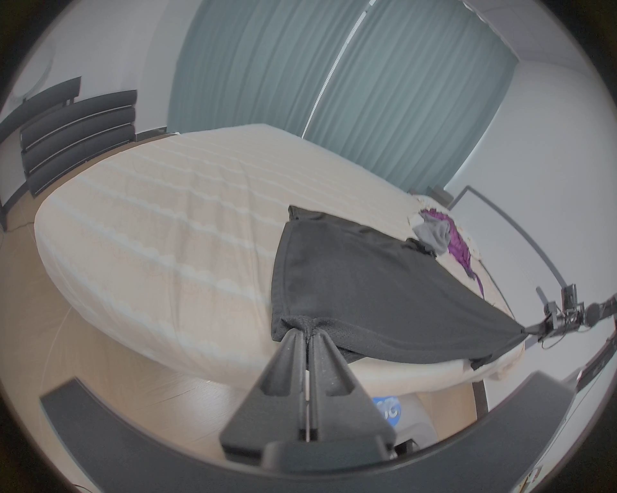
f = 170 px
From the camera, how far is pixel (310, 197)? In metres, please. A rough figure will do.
~0.45 metres.
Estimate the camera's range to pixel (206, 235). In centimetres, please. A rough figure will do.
~22 centimetres.
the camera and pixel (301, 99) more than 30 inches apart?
Yes.
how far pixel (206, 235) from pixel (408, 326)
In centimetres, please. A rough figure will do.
~35 centimetres.
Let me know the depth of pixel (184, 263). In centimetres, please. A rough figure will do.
~18 centimetres.
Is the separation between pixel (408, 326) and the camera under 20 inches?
Yes.
